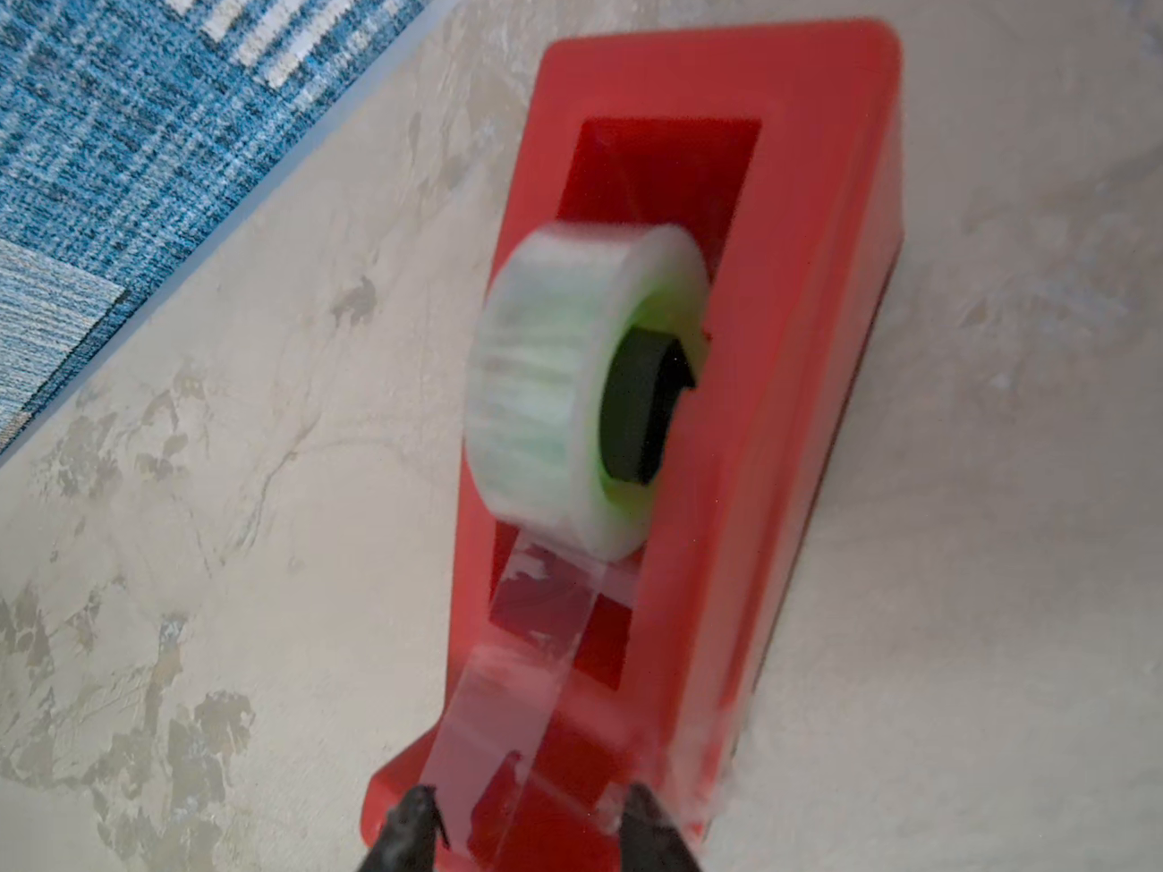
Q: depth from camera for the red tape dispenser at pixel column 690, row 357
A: The red tape dispenser at pixel column 690, row 357 has a depth from the camera of 0.092 meters.
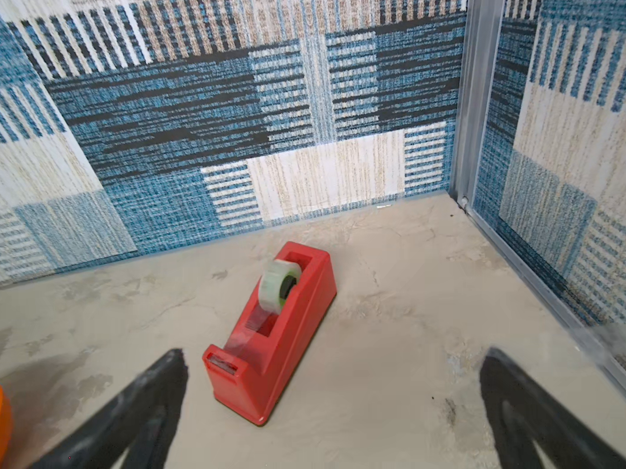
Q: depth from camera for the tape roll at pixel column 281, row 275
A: The tape roll at pixel column 281, row 275 has a depth from the camera of 0.300 meters.
